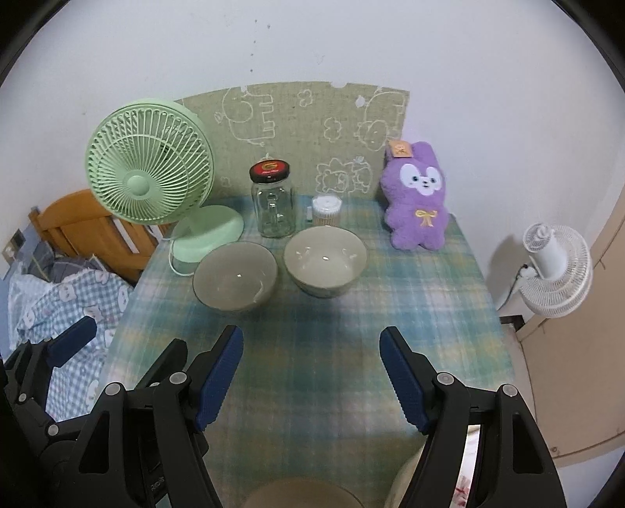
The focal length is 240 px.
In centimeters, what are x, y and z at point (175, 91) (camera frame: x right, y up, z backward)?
(-28.4, 36.8, -34.3)

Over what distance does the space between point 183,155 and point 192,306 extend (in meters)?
0.24

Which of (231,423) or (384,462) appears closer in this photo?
(384,462)

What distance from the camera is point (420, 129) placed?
0.40 metres

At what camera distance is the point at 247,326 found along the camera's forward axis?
351 mm

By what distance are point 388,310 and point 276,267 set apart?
18.6cm

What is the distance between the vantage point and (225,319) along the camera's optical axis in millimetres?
358

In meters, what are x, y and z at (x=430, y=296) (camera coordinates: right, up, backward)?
(0.205, -0.050, -0.377)

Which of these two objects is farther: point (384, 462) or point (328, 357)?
point (328, 357)

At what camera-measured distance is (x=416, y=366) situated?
81 mm

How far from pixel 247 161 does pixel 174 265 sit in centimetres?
27.4

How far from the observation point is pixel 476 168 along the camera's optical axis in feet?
1.45

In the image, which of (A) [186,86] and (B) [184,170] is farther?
(A) [186,86]

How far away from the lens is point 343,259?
1.274 feet

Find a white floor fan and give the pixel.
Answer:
(554, 269)

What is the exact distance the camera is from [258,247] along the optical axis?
0.36 metres

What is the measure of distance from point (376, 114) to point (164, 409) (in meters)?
0.51

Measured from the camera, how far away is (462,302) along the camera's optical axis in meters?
0.36
